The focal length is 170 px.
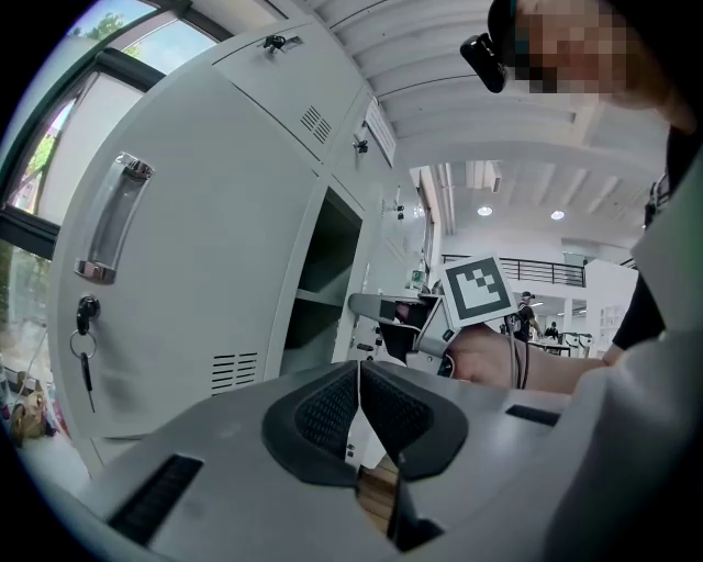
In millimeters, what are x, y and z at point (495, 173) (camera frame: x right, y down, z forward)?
(3822, -2892, 3209)

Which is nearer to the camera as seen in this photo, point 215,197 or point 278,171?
point 215,197

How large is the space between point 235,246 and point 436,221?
6736 mm

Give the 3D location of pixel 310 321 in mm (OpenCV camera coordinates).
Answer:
(-161, 148, 585)

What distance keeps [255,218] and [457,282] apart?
0.811ft

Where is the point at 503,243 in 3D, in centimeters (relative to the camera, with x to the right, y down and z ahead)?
(532.5, -134.4, 469.1)

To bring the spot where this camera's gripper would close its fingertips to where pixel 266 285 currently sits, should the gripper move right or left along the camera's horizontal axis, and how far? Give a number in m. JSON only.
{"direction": "left", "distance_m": 0.133}

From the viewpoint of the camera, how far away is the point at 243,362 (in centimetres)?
19.2

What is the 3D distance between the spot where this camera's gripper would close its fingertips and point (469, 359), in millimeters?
129

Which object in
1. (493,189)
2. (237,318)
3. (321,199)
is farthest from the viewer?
(493,189)

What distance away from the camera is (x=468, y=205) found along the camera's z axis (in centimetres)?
498.4

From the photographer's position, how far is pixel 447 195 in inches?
182.44

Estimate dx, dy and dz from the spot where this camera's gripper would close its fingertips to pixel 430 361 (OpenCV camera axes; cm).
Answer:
(7.2, 3.3, 4.8)

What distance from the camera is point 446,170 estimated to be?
3737 mm

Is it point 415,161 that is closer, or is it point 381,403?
point 381,403

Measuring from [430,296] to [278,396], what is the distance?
0.153m

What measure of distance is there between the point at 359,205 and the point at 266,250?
0.273 meters

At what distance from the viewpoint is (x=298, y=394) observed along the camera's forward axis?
0.065 m

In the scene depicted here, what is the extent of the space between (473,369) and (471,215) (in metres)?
7.185

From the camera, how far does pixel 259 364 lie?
0.707 feet

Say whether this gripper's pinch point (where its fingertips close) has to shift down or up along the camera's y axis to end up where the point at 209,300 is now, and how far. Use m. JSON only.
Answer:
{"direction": "up", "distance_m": 0.031}

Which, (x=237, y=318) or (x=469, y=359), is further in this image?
(x=237, y=318)

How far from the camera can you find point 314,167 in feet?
0.873

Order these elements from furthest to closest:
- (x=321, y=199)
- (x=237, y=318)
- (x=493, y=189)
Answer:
(x=493, y=189) > (x=321, y=199) > (x=237, y=318)

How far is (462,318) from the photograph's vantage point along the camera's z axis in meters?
0.133

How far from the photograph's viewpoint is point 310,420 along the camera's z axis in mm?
60

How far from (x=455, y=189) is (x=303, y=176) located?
602.5cm
